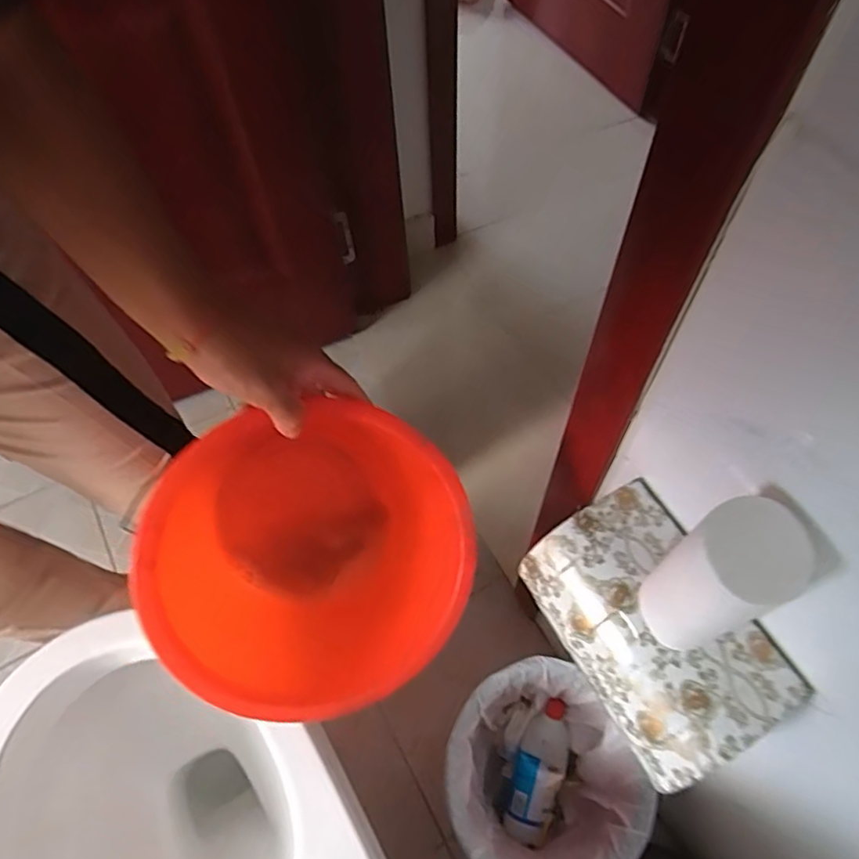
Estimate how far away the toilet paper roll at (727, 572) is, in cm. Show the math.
Endpoints: (641, 614), (806, 526)
True size ≈ 12.2 cm
Size in the image = √((806 − 641)² + (614 − 526)²) = 187 px
Focal length ≈ 580 px
Depth = focal length × true size ÷ size in the image = 580 × 12.2 ÷ 187 = 37.8 cm
